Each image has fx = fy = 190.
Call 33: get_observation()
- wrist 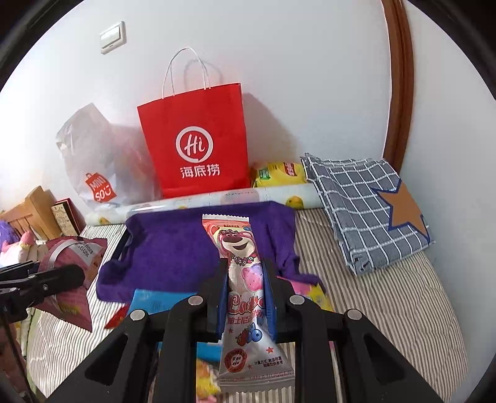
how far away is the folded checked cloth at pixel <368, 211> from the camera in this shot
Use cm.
approximately 34.9 centimeters

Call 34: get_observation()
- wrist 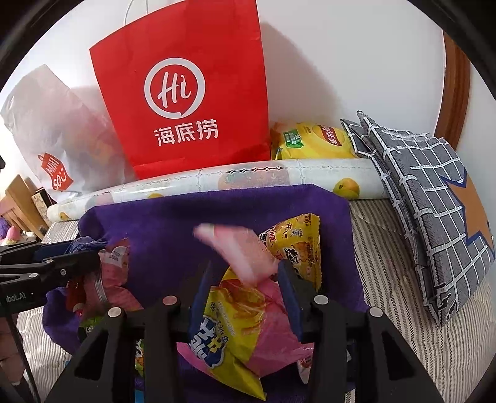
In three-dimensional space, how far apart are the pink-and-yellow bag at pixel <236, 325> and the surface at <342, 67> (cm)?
approximately 39.6 centimeters

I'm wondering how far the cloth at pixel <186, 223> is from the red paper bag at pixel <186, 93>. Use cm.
approximately 16.4 centimeters

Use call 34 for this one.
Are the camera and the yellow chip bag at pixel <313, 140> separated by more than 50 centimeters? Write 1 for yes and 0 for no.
0

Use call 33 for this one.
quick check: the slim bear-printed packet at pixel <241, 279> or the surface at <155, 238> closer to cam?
the slim bear-printed packet at pixel <241, 279>

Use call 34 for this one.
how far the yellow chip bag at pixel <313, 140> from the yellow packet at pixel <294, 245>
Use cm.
approximately 20.0 centimeters

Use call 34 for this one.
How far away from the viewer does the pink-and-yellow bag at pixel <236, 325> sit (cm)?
approximately 9.9 centimeters

